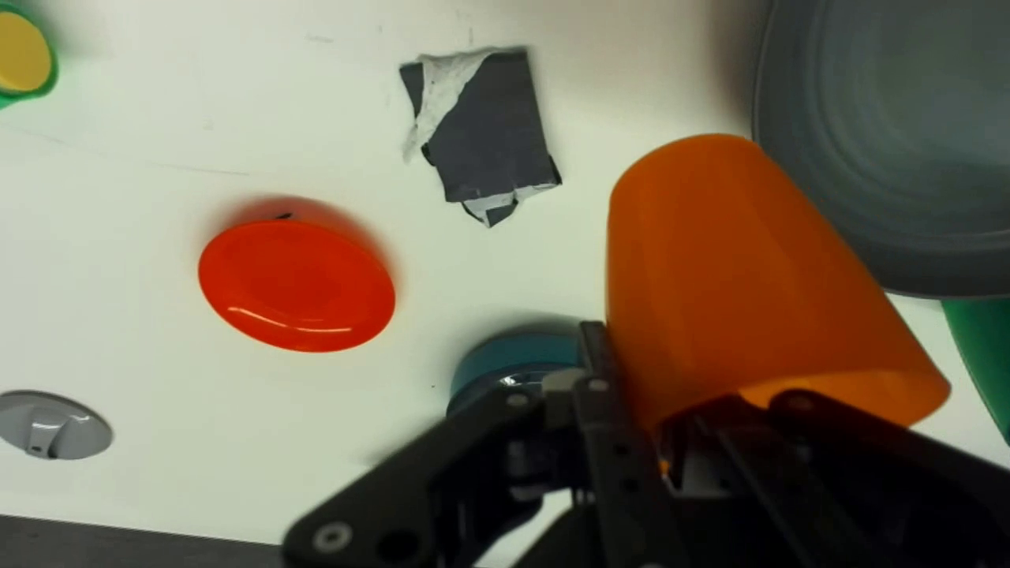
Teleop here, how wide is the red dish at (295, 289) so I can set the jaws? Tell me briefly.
A grasp on the red dish at (295, 289) requires a jaw opening of about 0.095 metres.
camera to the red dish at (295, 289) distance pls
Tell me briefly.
The distance between the lens and the red dish at (295, 289) is 0.298 metres.
